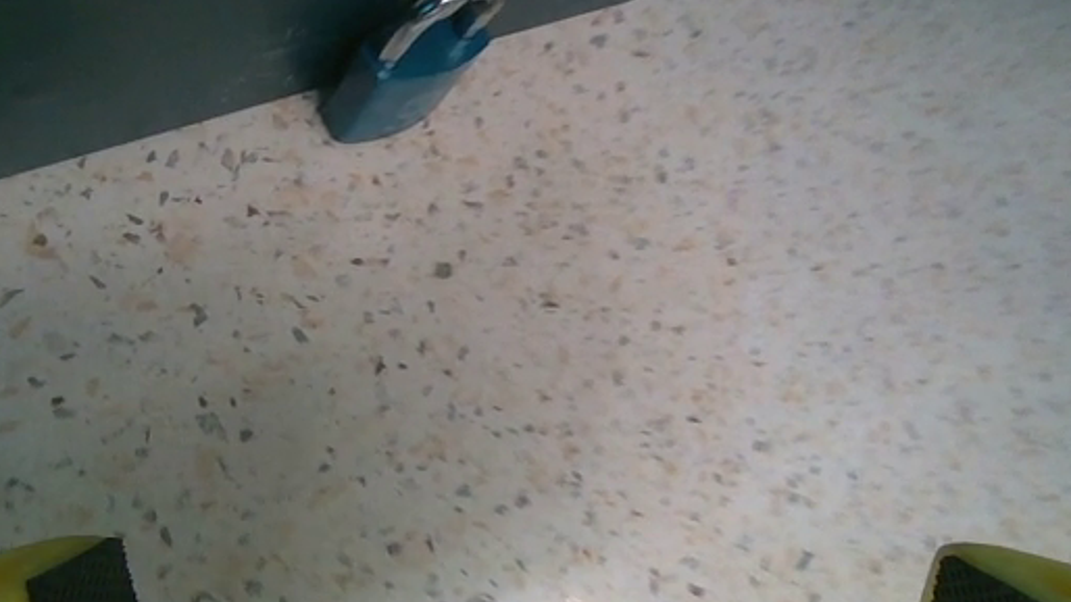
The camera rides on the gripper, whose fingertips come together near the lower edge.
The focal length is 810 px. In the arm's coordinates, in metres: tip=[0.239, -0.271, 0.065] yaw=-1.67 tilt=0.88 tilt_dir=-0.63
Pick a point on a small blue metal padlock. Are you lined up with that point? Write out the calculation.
Small blue metal padlock: pixel (401, 78)
Spot straight below the gripper: (357, 555)
Offset right in the picture ~ -0.008 m, ignoring height (the point only appears right of the landing spot because of the viewpoint)
Offset up in the picture ~ 0.076 m
Picture right, in the arm's axes = (cos(yaw), sin(yaw)) = (cos(-1.67), sin(-1.67)) = (-0.099, -0.995)
Picture up, in the arm's axes = (-sin(yaw), cos(yaw)) = (0.995, -0.099)
Move = offset right * picture right + offset up * picture up = -0.008 * (-0.099, -0.995) + 0.076 * (0.995, -0.099) = (0.076, 0.000) m
Target = tip + move = (0.239, -0.271) + (0.076, 0.000) = (0.315, -0.271) m
Length of the move = sqrt(0.076**2 + 0.000**2) = 0.076 m
Lined up (within 0.02 m)? 0.076 >= 0.02, so no
